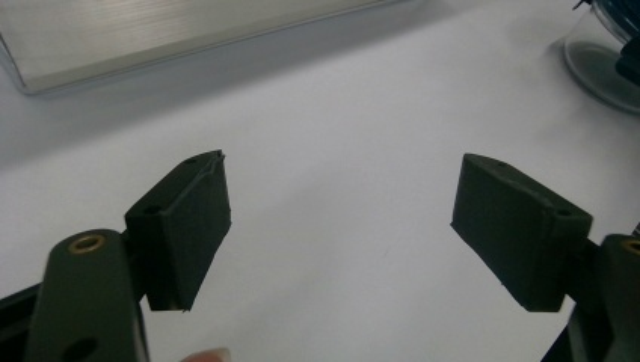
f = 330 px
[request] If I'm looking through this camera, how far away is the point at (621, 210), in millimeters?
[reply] ~264 mm
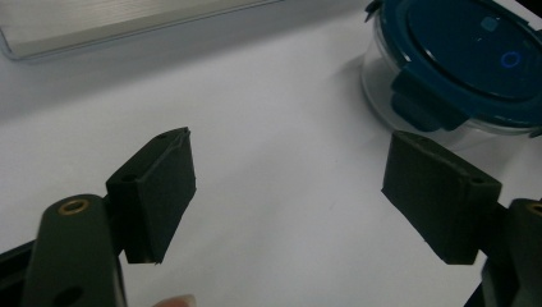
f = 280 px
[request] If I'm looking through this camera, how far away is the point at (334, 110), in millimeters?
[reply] ~235 mm
